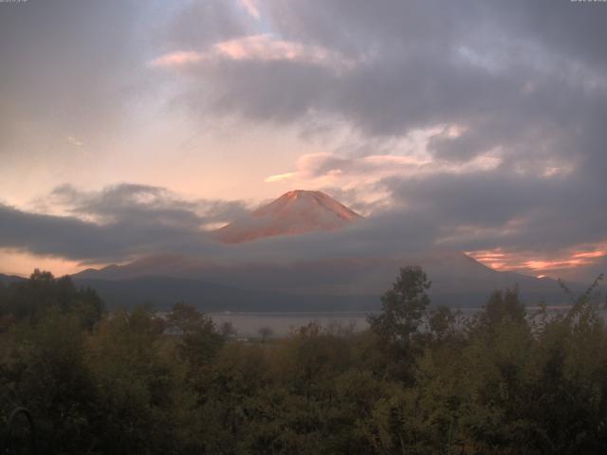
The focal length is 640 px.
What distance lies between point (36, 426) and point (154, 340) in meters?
13.1

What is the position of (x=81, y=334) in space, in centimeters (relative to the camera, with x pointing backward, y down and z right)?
(-1528, 254, -529)

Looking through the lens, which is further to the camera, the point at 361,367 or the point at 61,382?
the point at 361,367

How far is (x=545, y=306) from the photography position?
57.4 feet

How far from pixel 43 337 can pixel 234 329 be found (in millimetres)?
46464

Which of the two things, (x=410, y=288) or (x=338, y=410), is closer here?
(x=338, y=410)

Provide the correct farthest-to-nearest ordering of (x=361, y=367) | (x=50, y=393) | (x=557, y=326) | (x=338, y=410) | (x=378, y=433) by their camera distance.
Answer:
1. (x=361, y=367)
2. (x=338, y=410)
3. (x=378, y=433)
4. (x=557, y=326)
5. (x=50, y=393)

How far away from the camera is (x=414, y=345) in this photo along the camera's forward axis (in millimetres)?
44625

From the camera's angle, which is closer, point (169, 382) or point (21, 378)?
point (21, 378)

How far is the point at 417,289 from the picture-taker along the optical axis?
150 feet

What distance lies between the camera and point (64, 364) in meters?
14.0

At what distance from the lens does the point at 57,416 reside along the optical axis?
1347 cm

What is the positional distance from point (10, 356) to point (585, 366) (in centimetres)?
1394

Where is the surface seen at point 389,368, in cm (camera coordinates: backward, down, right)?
(-4153, 910, 555)

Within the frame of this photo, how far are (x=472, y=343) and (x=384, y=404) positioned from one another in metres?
3.27

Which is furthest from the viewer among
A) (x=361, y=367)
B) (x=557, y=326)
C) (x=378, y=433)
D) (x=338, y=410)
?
(x=361, y=367)

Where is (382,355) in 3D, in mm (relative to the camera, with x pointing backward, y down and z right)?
(-43969, 8792, 5418)

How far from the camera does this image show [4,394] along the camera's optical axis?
12859mm

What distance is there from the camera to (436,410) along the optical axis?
17297mm

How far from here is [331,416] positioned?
2434 centimetres

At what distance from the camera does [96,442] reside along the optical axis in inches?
542

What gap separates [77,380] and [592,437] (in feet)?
38.3

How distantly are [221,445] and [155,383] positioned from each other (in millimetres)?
4135
